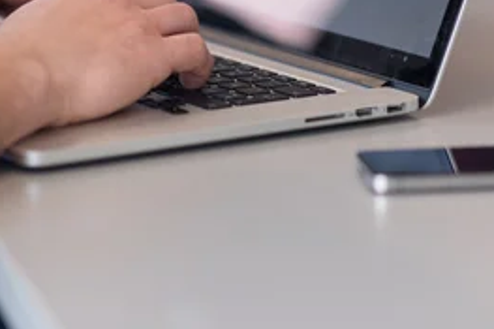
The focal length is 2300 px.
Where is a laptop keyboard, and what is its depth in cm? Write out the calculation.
Position in the image: (231, 89)
Opposite edges: (139, 100), (335, 91)
Apparent size = √((335 − 139)² + (100 − 91)²) = 196 px
Actual size ≈ 10.5 cm
Depth = focal length × actual size ÷ apparent size = 2300 × 10.5 ÷ 196 = 123.2 cm
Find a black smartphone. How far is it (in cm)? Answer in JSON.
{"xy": [478, 168], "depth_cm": 112.8}
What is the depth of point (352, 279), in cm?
102.2
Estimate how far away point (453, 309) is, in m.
1.00
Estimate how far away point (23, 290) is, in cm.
101.7
